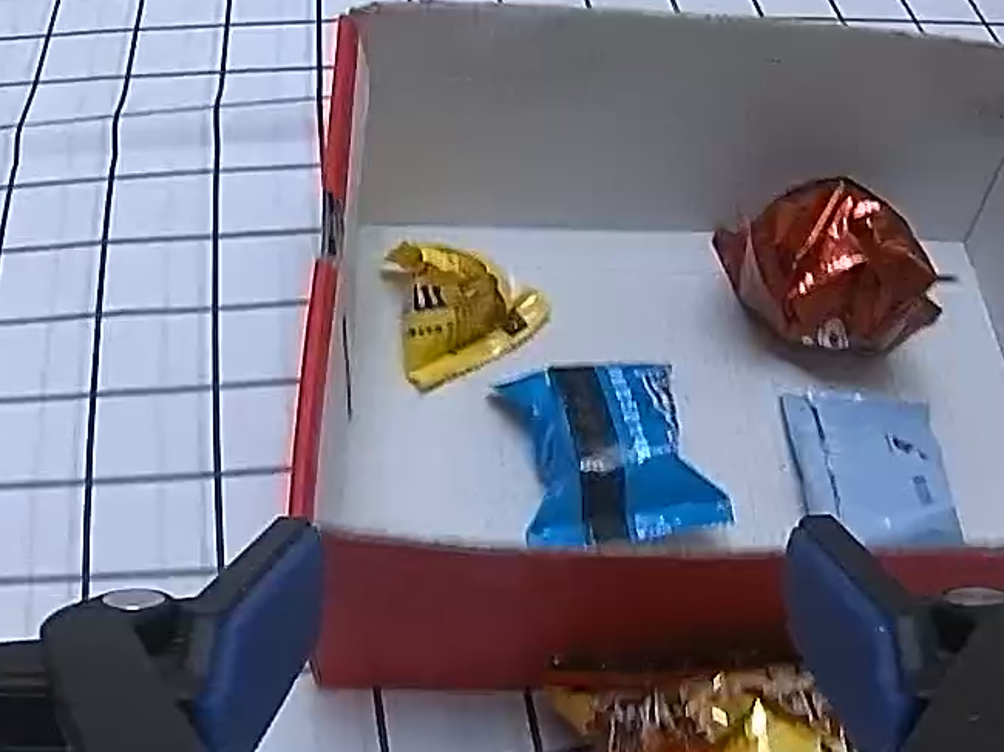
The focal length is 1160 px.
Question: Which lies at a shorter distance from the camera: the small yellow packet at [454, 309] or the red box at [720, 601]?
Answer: red box

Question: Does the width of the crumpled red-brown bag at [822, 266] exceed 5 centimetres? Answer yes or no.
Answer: yes

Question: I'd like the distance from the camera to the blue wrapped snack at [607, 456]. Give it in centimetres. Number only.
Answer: 37.8

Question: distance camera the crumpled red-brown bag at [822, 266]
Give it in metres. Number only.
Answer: 0.431

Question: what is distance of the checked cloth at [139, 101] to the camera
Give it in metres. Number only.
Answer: 0.525

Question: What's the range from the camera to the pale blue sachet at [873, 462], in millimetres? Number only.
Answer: 409

